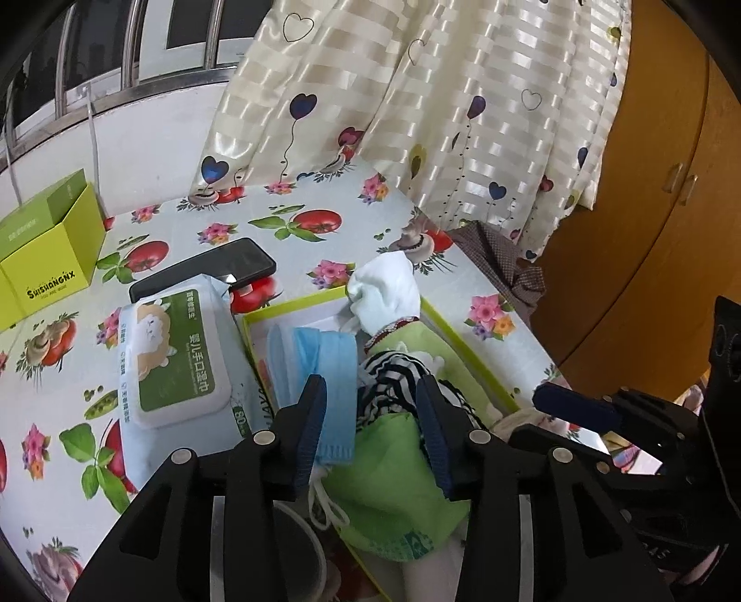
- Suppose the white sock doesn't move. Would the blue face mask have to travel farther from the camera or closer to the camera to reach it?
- Farther
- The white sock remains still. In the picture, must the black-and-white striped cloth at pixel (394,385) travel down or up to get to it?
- Up
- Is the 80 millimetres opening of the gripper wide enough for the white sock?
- Yes
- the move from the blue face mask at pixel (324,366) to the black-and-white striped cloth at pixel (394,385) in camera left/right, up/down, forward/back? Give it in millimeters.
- 41 millimetres right, 18 millimetres down, 29 millimetres forward
